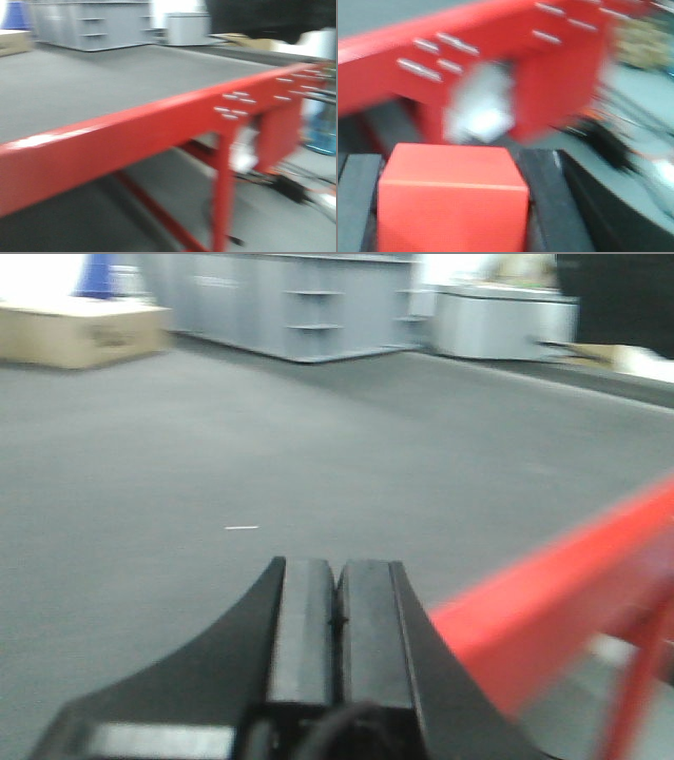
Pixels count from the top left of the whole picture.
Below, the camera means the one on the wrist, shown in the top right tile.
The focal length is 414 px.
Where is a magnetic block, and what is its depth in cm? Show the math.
Location: (453, 211)
Opposite edges: (377, 212), (527, 212)
Span in pixels = 527 − 377 = 150 px
Real span ≈ 3.3 cm
Distance = focal length × real span / span in pixels = 414 × 3.3 / 150 = 9.1 cm
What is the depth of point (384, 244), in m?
0.09
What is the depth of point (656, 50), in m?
1.75
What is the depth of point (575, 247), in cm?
7.7
